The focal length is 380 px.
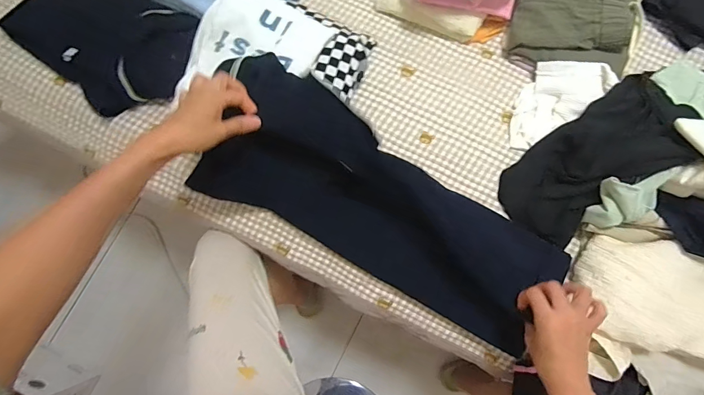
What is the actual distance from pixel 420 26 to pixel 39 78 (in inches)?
27.30

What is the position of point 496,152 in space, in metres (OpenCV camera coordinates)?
(0.255, -0.079, 0.648)

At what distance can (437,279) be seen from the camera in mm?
620

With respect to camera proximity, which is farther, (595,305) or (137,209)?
(137,209)

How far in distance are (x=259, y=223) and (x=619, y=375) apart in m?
0.601

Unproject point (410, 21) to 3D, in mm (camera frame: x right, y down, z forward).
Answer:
(111, -331, 705)

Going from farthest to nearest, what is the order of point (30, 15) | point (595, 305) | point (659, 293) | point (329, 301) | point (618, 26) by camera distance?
1. point (329, 301)
2. point (30, 15)
3. point (618, 26)
4. point (659, 293)
5. point (595, 305)

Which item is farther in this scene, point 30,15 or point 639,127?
point 30,15

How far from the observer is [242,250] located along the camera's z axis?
26.89 inches

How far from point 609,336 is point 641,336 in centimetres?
3.9

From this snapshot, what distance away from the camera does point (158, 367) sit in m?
1.256

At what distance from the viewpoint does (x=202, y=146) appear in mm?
470

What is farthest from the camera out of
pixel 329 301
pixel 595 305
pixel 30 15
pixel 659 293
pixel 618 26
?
pixel 329 301

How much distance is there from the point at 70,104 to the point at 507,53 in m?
0.802

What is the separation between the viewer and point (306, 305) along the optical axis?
1117 mm

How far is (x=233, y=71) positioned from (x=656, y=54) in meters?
0.760

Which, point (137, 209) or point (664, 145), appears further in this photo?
point (137, 209)

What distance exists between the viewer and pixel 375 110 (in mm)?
668

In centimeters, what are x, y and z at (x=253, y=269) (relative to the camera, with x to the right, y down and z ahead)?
(-17.5, 12.9, 68.2)

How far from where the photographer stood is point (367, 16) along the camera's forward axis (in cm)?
71.4

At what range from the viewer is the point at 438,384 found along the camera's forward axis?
1.144 m

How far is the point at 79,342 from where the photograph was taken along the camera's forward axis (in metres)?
1.165

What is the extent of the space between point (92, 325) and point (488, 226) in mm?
1213
